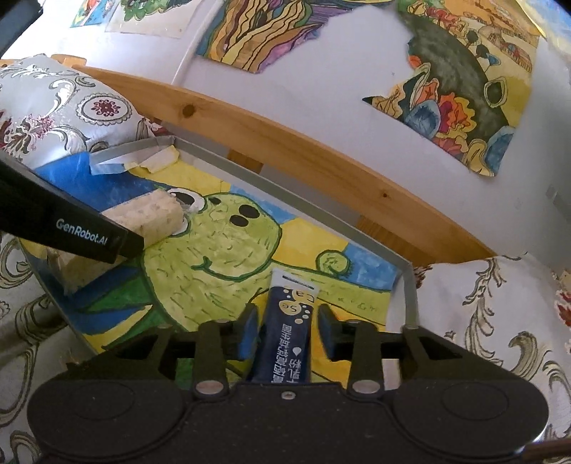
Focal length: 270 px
* **3D distance between the dark blue sachet at <285, 343> and the pack at <150, 214>:** 14.1 cm
* **3D distance between the shallow grey-rimmed tray at <296, 199> and the spot at <463, 56>:** 34.9 cm
* **3D distance between the spot at <150, 125> and the spot at <228, 421>:** 38.3 cm
* **3D distance between the spot at <468, 53> and the spot at <100, 438>:** 50.6 cm
* **3D distance between the spot at <264, 44> and the spot at <181, 132>:** 18.9 cm
* **camera-nearest of the dark blue sachet at <285, 343> and the shallow grey-rimmed tray at <296, 199>:** the dark blue sachet
* **camera-to-spot at <181, 132> distance:** 32.3 cm
